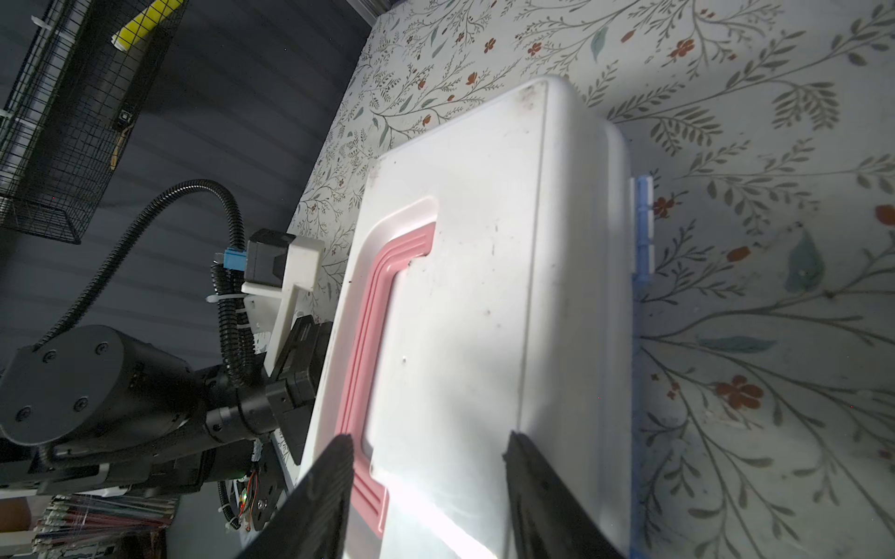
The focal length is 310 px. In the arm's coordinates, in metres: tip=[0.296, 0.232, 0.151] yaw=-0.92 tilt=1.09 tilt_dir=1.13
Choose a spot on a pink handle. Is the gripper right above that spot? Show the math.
Pink handle: at (411, 245)
Where the gripper would land: (466, 448)
Error right in the picture ≈ -0.030 m
Error up in the picture ≈ 0.087 m
Picture right, in the arm's axes = (cos(yaw), sin(yaw)) = (cos(-0.92), sin(-0.92)) = (0.606, -0.796)
Picture up, in the arm's axes = (-sin(yaw), cos(yaw)) = (0.796, 0.606)
Move = error right · picture right + error up · picture up = -0.030 · (0.606, -0.796) + 0.087 · (0.796, 0.606) = (0.051, 0.077) m
New position = tip + move = (0.296, 0.232) + (0.051, 0.077) = (0.347, 0.309) m
Distance to move = √(0.051² + 0.077²) = 0.092 m
Lined up (within 0.02 m)? 0.092 ≥ 0.02, so no
